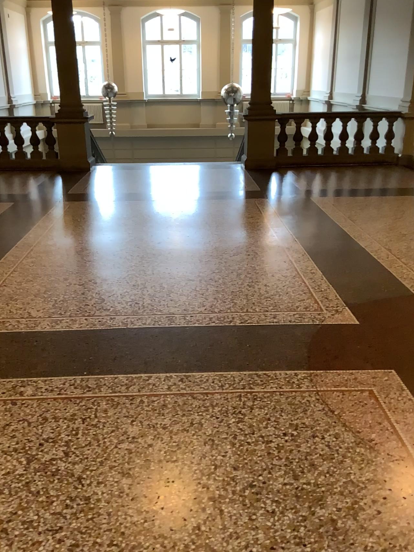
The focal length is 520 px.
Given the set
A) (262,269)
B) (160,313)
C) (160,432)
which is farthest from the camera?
(262,269)

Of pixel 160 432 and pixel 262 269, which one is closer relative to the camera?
pixel 160 432

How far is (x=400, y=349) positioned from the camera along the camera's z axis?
9.91 ft

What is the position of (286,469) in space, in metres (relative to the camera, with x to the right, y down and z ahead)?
(0.32, 0.78, 2.11)

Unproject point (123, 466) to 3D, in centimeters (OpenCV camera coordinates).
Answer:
(-34, 78, 213)

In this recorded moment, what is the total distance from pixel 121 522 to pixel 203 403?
79 centimetres

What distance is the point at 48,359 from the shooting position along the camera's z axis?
292 centimetres

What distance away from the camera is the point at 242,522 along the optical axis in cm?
186

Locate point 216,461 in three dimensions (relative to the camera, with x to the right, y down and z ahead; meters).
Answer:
(0.04, 0.77, 2.16)

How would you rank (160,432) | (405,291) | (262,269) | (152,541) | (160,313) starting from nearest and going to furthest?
1. (152,541)
2. (160,432)
3. (160,313)
4. (405,291)
5. (262,269)

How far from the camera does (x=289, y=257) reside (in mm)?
4554

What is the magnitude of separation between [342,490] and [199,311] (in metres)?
1.75

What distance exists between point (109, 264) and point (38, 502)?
2649 millimetres

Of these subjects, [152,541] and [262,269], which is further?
[262,269]

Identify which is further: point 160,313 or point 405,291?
point 405,291

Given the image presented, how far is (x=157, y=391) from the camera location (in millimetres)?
2641

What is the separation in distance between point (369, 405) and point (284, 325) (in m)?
0.92

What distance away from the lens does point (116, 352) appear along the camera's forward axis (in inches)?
118

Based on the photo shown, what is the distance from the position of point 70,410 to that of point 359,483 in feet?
4.37

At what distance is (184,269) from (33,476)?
2436 mm

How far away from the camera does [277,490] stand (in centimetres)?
200

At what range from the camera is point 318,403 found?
8.34 feet

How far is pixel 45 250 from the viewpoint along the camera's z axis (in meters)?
4.77
